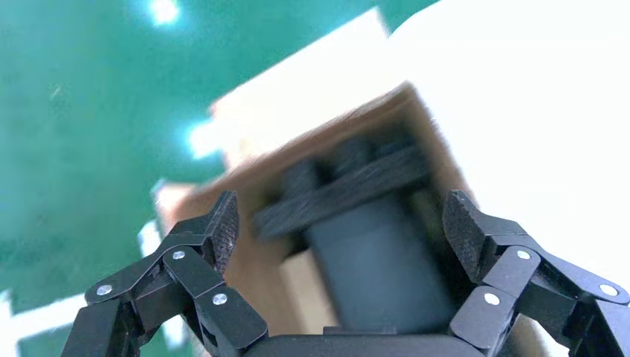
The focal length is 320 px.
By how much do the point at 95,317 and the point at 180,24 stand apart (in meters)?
0.582

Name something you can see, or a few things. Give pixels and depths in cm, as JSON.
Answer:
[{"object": "foam", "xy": [349, 185], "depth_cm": 40.9}, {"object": "tan strip", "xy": [300, 286], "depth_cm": 50.8}]

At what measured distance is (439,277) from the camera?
0.474 m

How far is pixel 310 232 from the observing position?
0.510 metres

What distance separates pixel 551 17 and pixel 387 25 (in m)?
0.197

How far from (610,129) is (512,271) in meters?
0.410

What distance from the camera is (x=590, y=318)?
8.8cm

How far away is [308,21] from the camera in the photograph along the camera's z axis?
1.618 ft

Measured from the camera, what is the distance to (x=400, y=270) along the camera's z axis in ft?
1.571

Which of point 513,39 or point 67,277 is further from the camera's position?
point 67,277

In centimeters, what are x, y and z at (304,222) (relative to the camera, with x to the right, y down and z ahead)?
(-1.5, 5.2, 42.8)

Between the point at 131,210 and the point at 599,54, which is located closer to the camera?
the point at 599,54

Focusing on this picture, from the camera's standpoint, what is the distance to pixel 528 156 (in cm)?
40.2

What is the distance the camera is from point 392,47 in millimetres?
445

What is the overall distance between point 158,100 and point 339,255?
409mm

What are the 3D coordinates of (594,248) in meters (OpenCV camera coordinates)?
(0.338, 0.079, 0.388)

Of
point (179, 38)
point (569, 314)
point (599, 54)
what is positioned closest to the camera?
point (569, 314)

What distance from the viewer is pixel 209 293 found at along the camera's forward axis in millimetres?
90
